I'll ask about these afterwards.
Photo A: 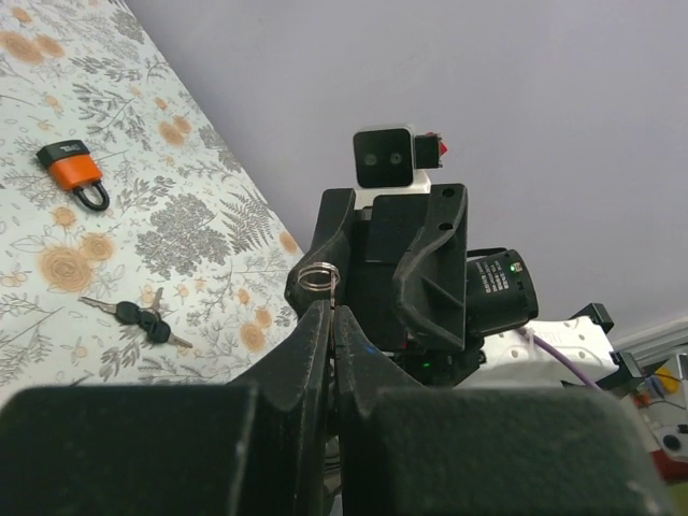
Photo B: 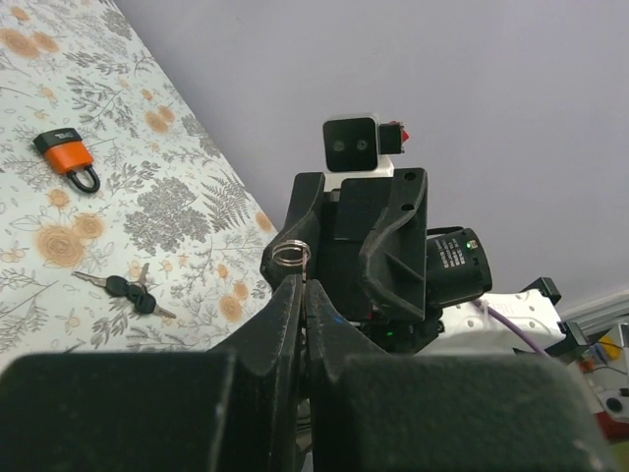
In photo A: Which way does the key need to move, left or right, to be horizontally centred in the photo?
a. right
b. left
a
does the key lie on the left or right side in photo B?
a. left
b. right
a
